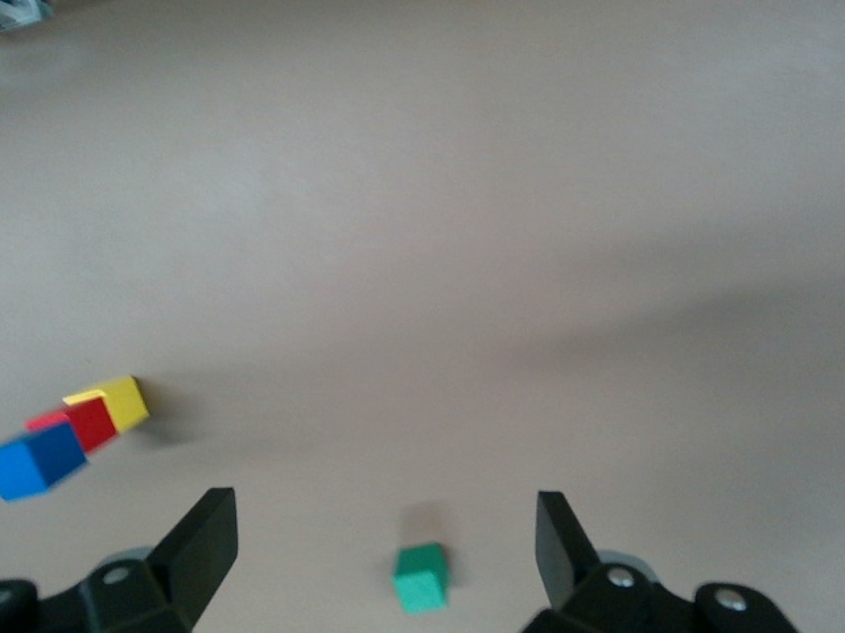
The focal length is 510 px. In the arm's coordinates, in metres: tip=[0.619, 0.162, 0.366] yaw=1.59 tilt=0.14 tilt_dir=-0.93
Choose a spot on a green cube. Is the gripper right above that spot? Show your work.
Green cube: pixel (423, 578)
Spot straight below the gripper: (453, 305)
Error right in the image ~ -0.032 m
Error up in the image ~ -0.294 m
Image right, in the arm's axes = (cos(yaw), sin(yaw)) = (cos(1.59), sin(1.59)) = (-0.019, 1.000)
Image up, in the arm's axes = (-sin(yaw), cos(yaw)) = (-1.000, -0.019)
Move = error right * image right + error up * image up = -0.032 * (-0.019, 1.000) + (-0.294) * (-1.000, -0.019) = (0.295, -0.026) m
Goal = tip + move = (0.619, 0.162) + (0.295, -0.026) = (0.914, 0.136) m
Distance to move = sqrt(0.295**2 + (-0.026)**2) = 0.296 m
Lined up (within 0.02 m)? 0.296 >= 0.02, so no
